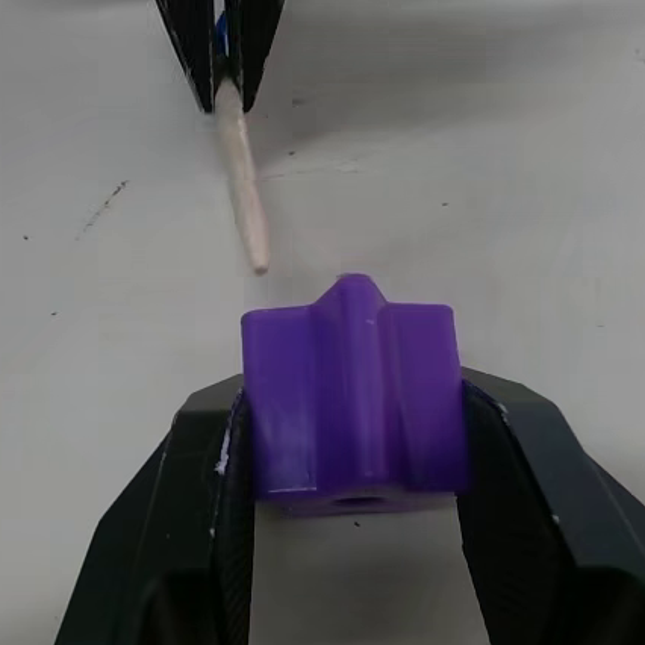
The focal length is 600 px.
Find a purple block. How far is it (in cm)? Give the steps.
Pixel: (350, 373)
Edges: (248, 402), (461, 385)
Size in pixels = sqrt((461 - 248)^2 + (402 - 385)^2) = 214 px
Real size ≈ 3.0 cm
Depth = focal length * real size / size in pixels = 600 * 3.0 / 214 = 8.4 cm
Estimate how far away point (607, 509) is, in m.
0.061
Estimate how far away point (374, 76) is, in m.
0.135
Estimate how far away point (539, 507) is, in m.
0.061
